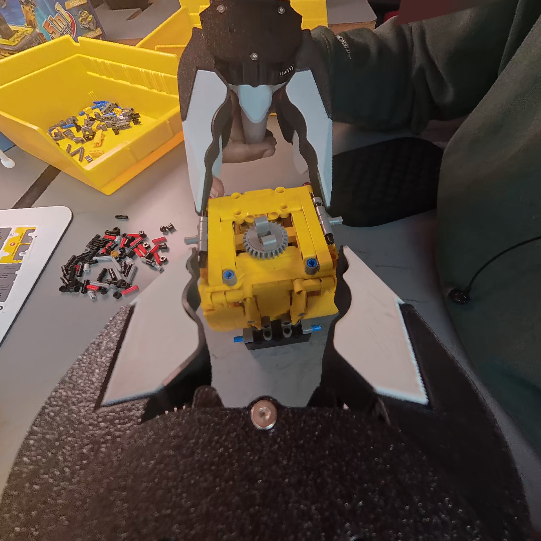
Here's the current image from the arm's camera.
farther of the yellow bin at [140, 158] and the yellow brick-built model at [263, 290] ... The yellow bin
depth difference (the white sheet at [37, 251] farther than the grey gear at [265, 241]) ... 6 inches
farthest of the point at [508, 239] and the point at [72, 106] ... The point at [72, 106]
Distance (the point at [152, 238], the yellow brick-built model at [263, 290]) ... 9 inches
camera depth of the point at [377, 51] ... 11 inches
